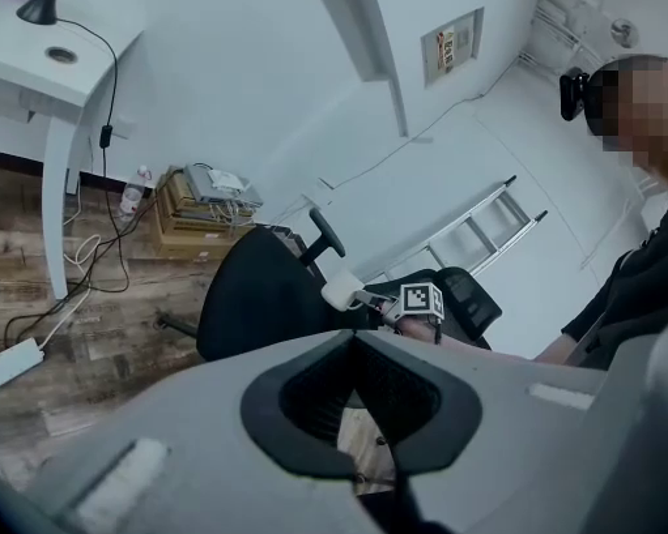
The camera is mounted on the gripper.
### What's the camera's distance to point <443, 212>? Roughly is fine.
53 inches

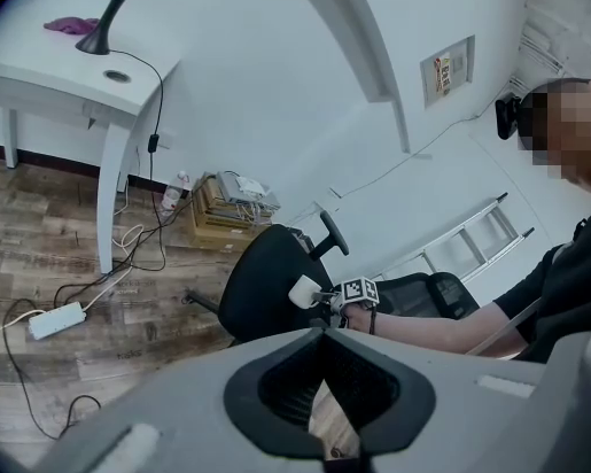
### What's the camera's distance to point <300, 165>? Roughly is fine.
48 inches

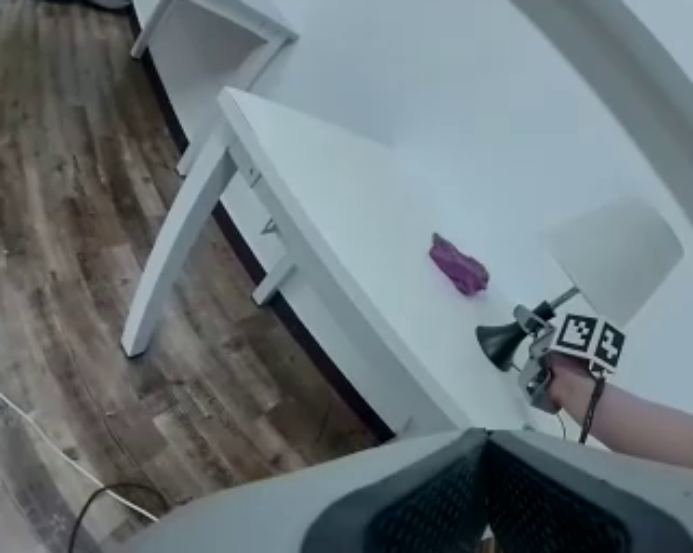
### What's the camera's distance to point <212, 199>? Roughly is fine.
23 inches

